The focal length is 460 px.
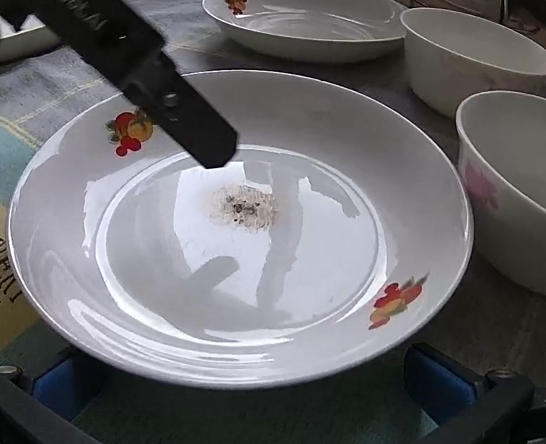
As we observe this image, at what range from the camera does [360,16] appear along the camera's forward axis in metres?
0.410

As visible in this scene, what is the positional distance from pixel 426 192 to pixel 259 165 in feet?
0.252

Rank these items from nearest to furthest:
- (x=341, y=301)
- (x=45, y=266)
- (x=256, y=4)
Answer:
1. (x=45, y=266)
2. (x=341, y=301)
3. (x=256, y=4)

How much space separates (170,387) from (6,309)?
0.080 m

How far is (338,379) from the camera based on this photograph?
0.153 metres

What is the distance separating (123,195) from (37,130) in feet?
0.432

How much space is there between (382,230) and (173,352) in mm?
97

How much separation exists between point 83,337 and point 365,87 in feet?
0.906

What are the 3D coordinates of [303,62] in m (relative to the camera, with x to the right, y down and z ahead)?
(0.024, -0.124, 0.347)

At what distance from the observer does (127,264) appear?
16.6cm

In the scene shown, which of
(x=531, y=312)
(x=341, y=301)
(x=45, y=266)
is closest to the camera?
(x=45, y=266)

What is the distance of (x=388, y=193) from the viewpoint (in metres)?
0.194

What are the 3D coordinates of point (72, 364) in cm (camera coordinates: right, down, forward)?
(-5.2, 3.7, 11.0)

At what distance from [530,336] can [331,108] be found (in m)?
0.140

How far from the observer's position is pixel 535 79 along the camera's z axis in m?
0.239

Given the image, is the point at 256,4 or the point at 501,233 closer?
the point at 501,233

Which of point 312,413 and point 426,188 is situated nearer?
point 312,413

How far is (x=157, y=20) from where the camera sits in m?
0.406

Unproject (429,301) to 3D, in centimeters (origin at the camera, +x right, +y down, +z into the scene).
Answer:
(4.8, 2.4, 13.4)

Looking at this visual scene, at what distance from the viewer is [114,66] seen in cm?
12.4

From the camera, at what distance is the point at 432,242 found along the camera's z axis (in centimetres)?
16.3

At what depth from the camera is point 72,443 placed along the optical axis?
0.061 meters
